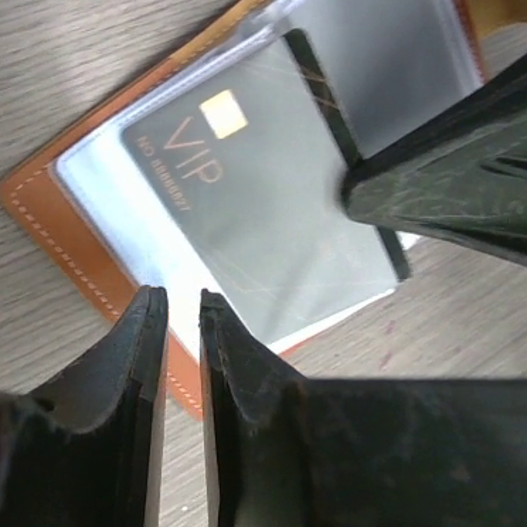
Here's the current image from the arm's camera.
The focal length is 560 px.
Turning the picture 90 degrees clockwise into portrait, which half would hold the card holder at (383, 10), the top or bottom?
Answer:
bottom
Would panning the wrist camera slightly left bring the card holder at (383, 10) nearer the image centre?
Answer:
no
